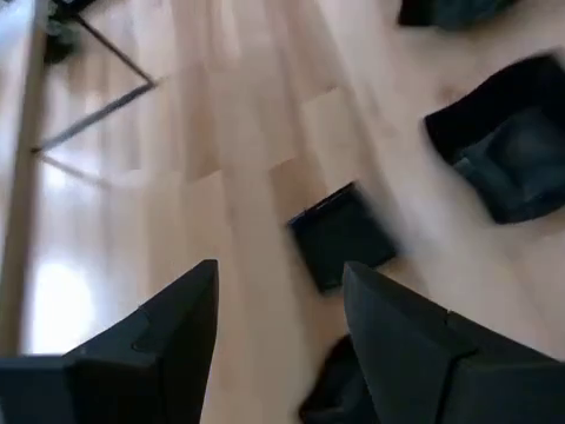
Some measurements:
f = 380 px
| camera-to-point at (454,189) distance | 276 mm. |
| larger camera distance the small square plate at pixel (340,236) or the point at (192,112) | The point at (192,112). |
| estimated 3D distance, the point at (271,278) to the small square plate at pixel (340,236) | 65 mm. |
